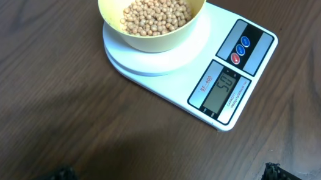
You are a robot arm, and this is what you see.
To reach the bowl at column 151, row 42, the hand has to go left.
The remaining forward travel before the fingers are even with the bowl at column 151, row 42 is 0.148 metres.
